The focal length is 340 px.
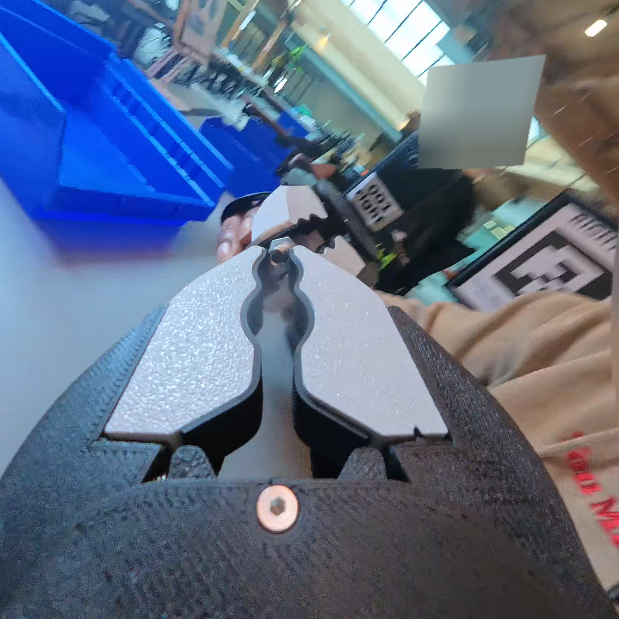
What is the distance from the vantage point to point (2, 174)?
261 mm

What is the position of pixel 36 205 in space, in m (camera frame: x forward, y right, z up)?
(0.249, -0.221, 0.085)

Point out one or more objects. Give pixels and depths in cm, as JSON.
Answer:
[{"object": "nut", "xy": [278, 244], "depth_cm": 13.8}]

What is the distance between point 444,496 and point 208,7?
4.142 ft

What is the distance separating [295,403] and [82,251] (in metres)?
0.29

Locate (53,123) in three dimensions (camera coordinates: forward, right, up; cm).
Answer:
(21.5, -18.4, 13.4)

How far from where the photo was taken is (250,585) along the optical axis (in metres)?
0.05

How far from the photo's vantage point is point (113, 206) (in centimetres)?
29.4

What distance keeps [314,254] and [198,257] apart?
331 millimetres

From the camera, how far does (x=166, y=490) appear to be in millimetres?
53

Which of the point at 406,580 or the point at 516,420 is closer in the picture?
the point at 406,580

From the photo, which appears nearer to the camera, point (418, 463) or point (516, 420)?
point (418, 463)

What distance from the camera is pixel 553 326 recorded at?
36.4cm

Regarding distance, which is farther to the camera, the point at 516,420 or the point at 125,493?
the point at 516,420

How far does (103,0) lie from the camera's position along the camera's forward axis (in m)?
2.33

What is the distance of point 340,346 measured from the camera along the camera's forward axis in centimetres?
8.5

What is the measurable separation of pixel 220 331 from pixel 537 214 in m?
0.84

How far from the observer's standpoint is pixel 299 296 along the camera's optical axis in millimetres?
100
